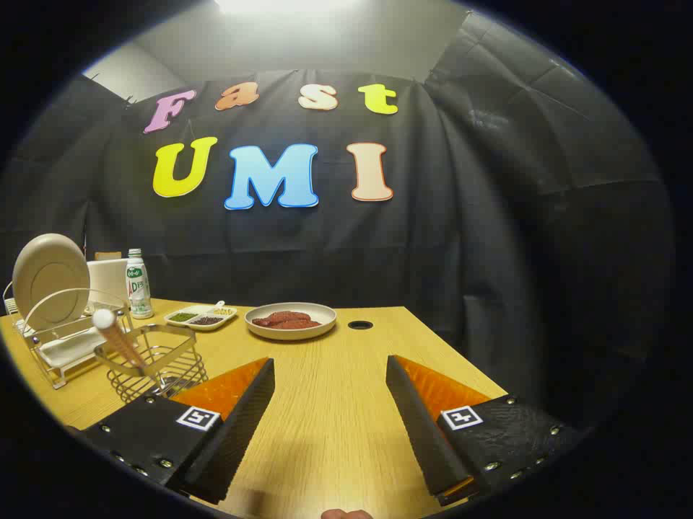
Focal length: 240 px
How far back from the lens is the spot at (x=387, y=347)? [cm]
Roughly 37.1 cm.

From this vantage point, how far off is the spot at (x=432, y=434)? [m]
Roughly 0.059 m.

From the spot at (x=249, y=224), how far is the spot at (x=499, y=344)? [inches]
Roughly 38.2 in.

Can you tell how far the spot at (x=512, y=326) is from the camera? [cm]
Roughly 57.9 cm.

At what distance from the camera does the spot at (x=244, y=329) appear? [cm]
Roughly 44.7 cm.

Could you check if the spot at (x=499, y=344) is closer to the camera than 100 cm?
Yep.

